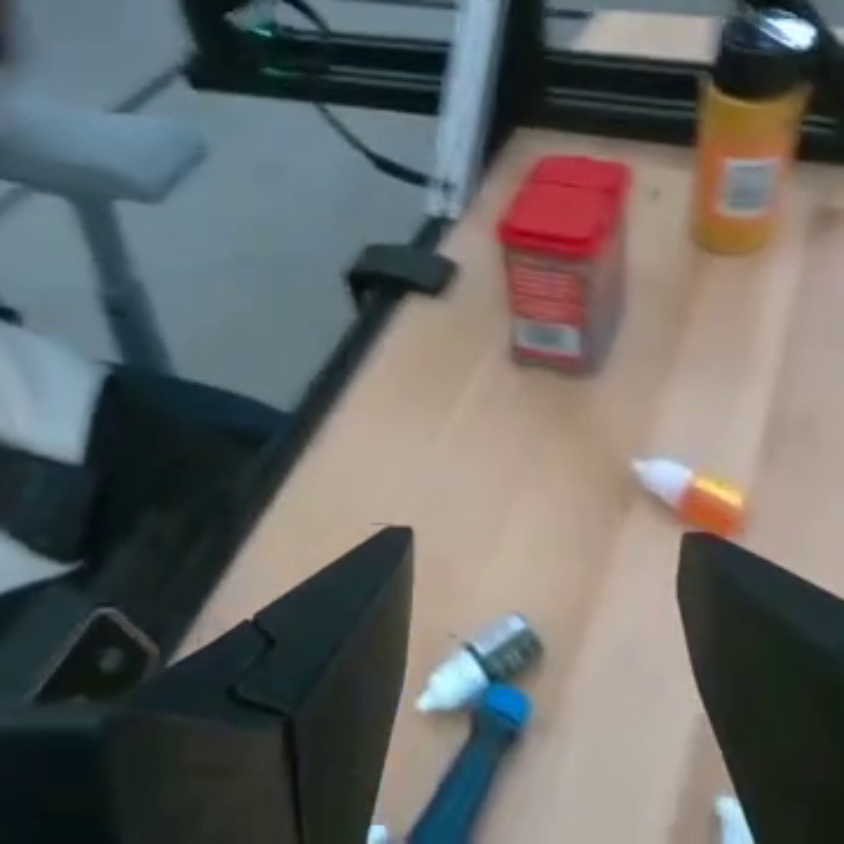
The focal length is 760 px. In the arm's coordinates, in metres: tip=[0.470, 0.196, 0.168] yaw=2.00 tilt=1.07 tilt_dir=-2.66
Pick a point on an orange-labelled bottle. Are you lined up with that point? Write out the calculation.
Orange-labelled bottle: at (756, 90)
Going straight down, the gripper lands at: (579, 842)
Error right in the picture: about 0.102 m
Error up in the picture: about 0.286 m
Picture right, in the arm's axes = (cos(yaw), sin(yaw)) = (cos(2.00), sin(2.00)) = (-0.416, 0.909)
Picture up, in the arm's axes = (-sin(yaw), cos(yaw)) = (-0.909, -0.416)
Move = error right * picture right + error up * picture up = 0.102 * (-0.416, 0.909) + 0.286 * (-0.909, -0.416) = (-0.302, -0.026) m
New position = tip + move = (0.470, 0.196) + (-0.302, -0.026) = (0.168, 0.170) m
Length of the move = sqrt((-0.302)^2 + (-0.026)^2) = 0.303 m
Lined up (within 0.02 m)? 0.303 >= 0.02, so no
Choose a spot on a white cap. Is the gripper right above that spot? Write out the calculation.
White cap: at (458, 681)
Going straight down, the gripper lands at: (579, 842)
Error right in the picture: about -0.038 m
Error up in the picture: about 0.047 m
Picture right, in the arm's axes = (cos(yaw), sin(yaw)) = (cos(2.00), sin(2.00)) = (-0.416, 0.909)
Picture up, in the arm's axes = (-sin(yaw), cos(yaw)) = (-0.909, -0.416)
Move = error right * picture right + error up * picture up = -0.038 * (-0.416, 0.909) + 0.047 * (-0.909, -0.416) = (-0.027, -0.054) m
New position = tip + move = (0.470, 0.196) + (-0.027, -0.054) = (0.443, 0.142) m
Length of the move = sqrt((-0.027)^2 + (-0.054)^2) = 0.060 m
Lined up (within 0.02 m)? 0.060 >= 0.02, so no
